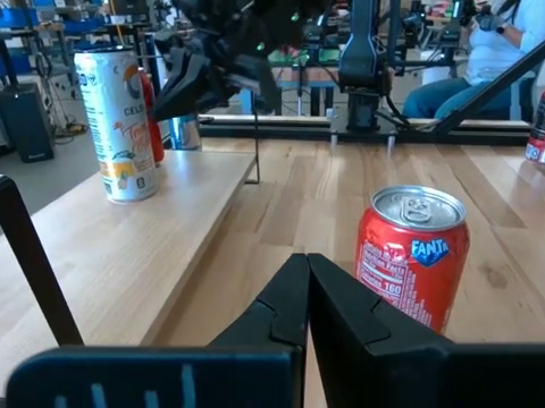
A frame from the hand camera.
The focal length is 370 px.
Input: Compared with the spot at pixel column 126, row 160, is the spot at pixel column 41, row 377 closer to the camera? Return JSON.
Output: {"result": true}
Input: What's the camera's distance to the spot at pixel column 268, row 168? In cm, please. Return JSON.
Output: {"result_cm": 61.5}
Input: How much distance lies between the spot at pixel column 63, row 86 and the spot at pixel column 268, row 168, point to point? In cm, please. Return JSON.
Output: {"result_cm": 484.6}
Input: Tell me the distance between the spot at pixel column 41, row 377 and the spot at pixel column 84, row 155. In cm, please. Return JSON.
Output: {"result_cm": 369.9}
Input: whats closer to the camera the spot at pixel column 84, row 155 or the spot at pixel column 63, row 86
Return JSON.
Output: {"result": "spot at pixel column 84, row 155"}
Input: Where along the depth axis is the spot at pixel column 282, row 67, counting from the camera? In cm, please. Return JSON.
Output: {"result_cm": 180.9}
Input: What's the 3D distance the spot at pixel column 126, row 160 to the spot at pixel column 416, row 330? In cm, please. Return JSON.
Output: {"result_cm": 37.1}
